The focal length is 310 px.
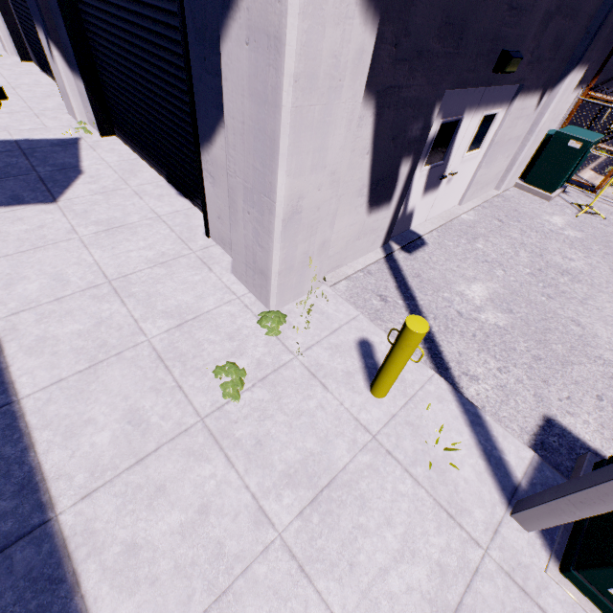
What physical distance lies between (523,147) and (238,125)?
8095 mm

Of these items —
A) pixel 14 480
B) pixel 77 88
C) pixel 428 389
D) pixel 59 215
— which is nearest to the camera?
pixel 14 480

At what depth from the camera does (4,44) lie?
37.1 feet

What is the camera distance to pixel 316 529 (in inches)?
101

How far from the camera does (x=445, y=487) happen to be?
115 inches

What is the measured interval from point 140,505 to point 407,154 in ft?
17.1

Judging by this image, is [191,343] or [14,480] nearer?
[14,480]

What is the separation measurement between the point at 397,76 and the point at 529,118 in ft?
19.2

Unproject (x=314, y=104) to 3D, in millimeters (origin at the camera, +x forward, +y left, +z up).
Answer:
(2631, -70, 1731)

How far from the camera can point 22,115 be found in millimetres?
7789

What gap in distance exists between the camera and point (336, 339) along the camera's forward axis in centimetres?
402

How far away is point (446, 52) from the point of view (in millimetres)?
3717

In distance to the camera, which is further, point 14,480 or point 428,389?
point 428,389

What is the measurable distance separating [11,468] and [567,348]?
22.4 feet

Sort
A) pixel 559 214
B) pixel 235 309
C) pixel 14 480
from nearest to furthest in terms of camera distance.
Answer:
1. pixel 14 480
2. pixel 235 309
3. pixel 559 214

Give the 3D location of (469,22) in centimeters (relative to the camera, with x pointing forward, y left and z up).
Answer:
(367, -196, 340)

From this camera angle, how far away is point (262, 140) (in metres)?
2.84

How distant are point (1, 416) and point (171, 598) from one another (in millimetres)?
2272

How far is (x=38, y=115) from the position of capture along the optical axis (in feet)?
26.0

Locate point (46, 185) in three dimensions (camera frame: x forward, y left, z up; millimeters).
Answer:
(5688, 4825, 2248)

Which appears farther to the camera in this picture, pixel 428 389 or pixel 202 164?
pixel 202 164

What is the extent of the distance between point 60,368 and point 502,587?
15.0 feet

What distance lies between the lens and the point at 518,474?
3.10 m
